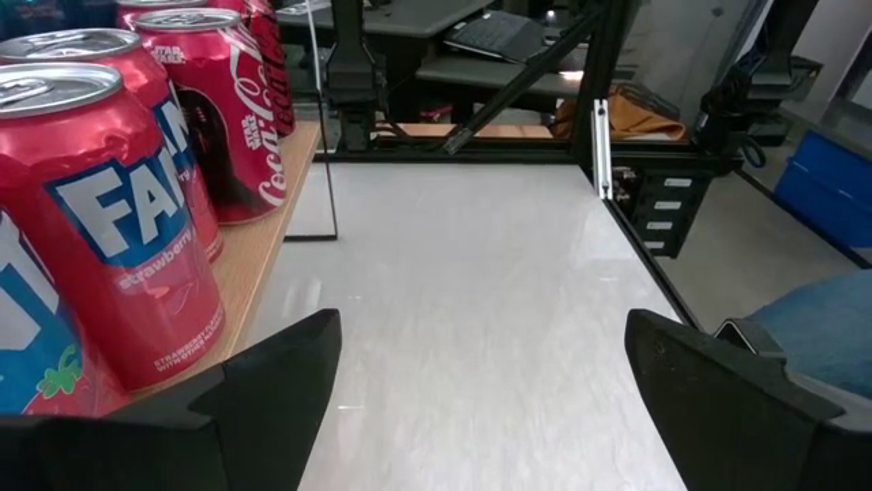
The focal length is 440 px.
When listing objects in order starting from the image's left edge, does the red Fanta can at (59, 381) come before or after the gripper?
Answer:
before
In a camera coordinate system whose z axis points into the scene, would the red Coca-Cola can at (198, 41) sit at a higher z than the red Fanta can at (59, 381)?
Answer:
yes
